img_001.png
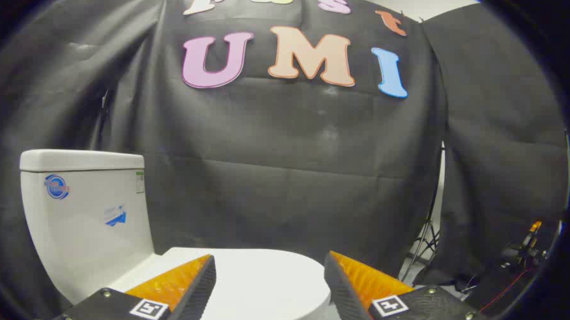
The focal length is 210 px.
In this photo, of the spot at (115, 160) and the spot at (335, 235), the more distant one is the spot at (335, 235).
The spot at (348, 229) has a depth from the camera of 79.2 cm.
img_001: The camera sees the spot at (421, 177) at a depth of 86.4 cm.
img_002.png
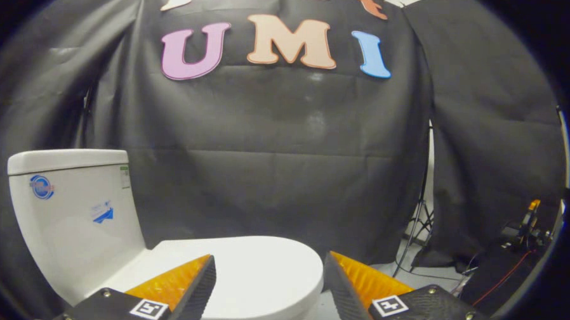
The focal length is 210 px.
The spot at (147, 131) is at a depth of 68.1 cm.
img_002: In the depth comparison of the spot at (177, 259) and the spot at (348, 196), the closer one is the spot at (177, 259).
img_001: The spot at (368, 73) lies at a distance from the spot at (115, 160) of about 103.5 cm.
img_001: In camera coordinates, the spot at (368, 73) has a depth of 85.4 cm.
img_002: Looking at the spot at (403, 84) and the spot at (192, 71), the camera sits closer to the spot at (192, 71).
